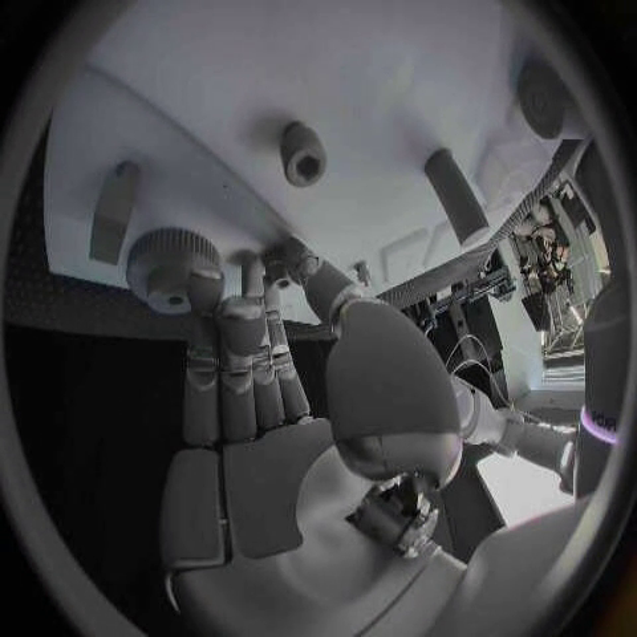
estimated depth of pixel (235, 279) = 137 mm.
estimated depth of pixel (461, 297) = 853 mm.
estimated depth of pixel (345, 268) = 179 mm.
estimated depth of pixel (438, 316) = 1005 mm.
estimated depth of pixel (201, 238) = 84 mm.
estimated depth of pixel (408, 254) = 176 mm.
